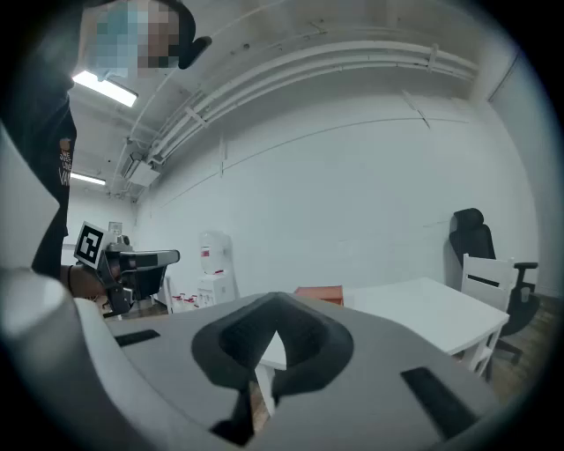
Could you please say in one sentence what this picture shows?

It is a wide-angle view from a gripper in a white-walled room, with a white table, a black office chair and a person holding a device at the left.

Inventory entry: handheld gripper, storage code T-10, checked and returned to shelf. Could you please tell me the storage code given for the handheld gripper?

T-10

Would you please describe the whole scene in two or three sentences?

The fisheye view shows a room with plain white walls, pipes along the ceiling and bright ceiling lights. A white table stands on the right with a white chair and a black office chair beside it, and a water dispenser is against the wall further back. On the left, a person in dark clothing with a blurred-out face is next to a handheld device bearing a black-and-white square marker.

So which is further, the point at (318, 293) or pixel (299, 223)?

pixel (299, 223)

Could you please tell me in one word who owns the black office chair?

Unknown

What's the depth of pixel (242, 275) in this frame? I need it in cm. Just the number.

130.0

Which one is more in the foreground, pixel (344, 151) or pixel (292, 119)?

pixel (344, 151)

